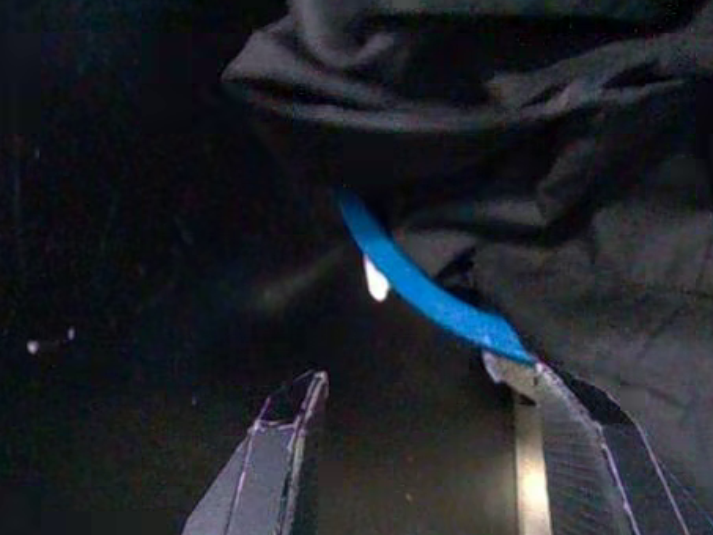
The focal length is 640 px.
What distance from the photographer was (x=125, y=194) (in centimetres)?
22.0

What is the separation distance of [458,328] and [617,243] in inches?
3.07

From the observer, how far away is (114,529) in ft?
0.621

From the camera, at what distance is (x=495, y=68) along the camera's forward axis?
0.719 ft

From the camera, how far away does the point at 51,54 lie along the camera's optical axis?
0.653 feet

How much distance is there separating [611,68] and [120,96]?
0.162m

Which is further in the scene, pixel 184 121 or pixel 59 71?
pixel 184 121

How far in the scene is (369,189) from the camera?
29.2 centimetres

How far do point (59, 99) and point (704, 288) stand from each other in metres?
0.220

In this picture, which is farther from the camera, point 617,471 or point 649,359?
point 649,359

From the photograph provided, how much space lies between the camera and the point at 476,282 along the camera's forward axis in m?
0.290

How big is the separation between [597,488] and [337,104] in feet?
0.586

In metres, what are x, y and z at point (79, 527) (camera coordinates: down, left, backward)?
(0.075, 0.080, -0.178)

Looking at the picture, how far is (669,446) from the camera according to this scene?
0.604 feet

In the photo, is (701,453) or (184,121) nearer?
(701,453)

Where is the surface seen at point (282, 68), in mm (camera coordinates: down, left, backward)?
(-69, 26, -227)

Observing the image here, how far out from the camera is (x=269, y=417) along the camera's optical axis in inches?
3.63

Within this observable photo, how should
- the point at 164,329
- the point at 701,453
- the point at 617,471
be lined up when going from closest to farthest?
the point at 617,471 < the point at 701,453 < the point at 164,329

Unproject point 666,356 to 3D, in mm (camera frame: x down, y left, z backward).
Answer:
(29, -100, -204)

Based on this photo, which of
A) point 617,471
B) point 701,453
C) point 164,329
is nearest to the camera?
point 617,471

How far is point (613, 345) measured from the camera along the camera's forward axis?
8.65 inches
